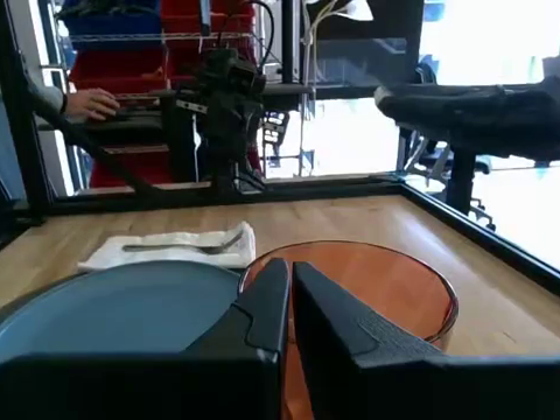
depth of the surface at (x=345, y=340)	6.3cm
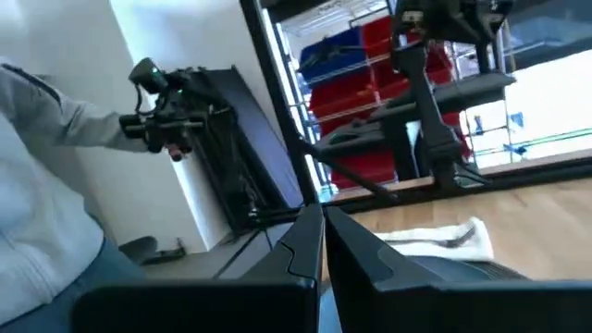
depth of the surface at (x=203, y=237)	299.1cm
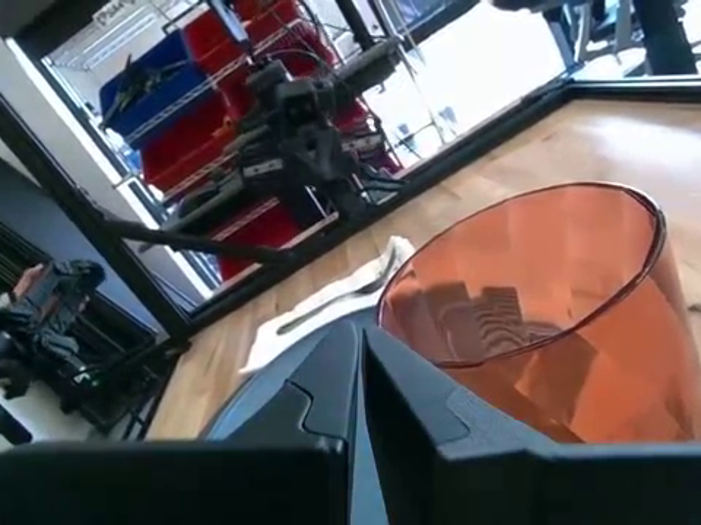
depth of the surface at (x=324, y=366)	7.9cm
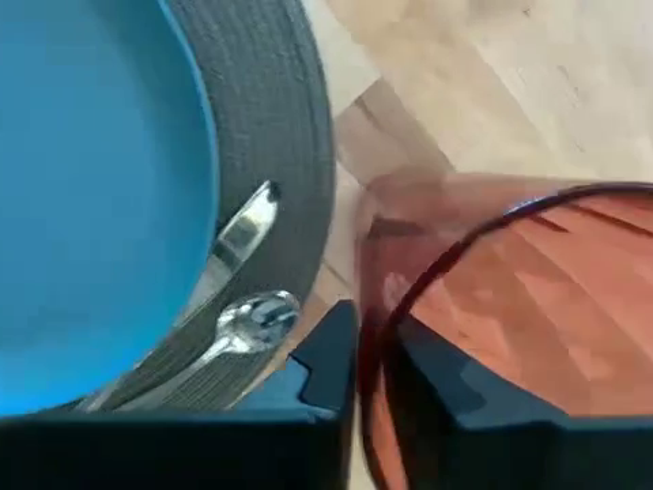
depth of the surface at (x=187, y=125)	21.6cm
